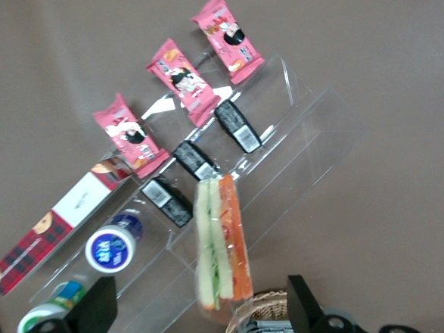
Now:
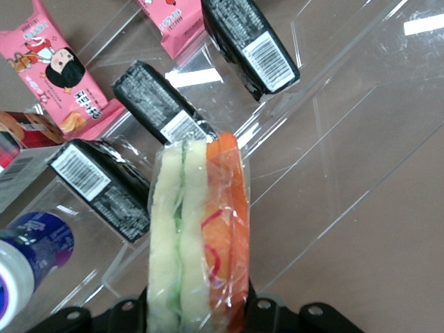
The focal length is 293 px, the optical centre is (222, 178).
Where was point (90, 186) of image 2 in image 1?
[160, 200]
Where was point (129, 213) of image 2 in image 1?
[179, 213]
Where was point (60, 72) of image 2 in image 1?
[132, 135]
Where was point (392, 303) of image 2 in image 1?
[339, 271]
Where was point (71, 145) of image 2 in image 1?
[152, 181]
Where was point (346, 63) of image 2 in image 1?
[300, 118]
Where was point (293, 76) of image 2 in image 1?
[258, 144]
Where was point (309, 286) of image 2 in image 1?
[283, 260]
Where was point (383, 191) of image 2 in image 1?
[329, 197]
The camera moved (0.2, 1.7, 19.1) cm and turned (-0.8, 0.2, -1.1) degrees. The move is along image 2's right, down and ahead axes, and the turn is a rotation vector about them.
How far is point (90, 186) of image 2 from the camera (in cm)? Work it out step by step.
Match in image 1: (160, 200)
Lens distortion: small
Without the rotation = (160, 200) rotated by (0.8, -0.2, 1.1) degrees = (159, 195)
Disparity in x = 159 - 90 = 69 px
Pixels from centre = 159 - 222 = -63 px
Depth = (focal length * move right - pixels from centre * move ahead) / disparity = (293 * 0.2 - (-63) * 19.1) / 69 = (58.6 - (-1203.3)) / 69 = 1261.9 / 69 = 18.3 cm
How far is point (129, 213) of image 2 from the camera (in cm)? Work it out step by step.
Match in image 1: (179, 213)
Lens distortion: small
Without the rotation = (179, 213) rotated by (0.8, -0.2, 1.1) degrees = (177, 208)
Disparity in x = 177 - 129 = 48 px
Pixels from centre = 177 - 222 = -45 px
Depth = (focal length * move right - pixels from centre * move ahead) / disparity = (293 * 0.2 - (-45) * 19.1) / 48 = (58.6 - (-859.5)) / 48 = 918.1 / 48 = 19.1 cm
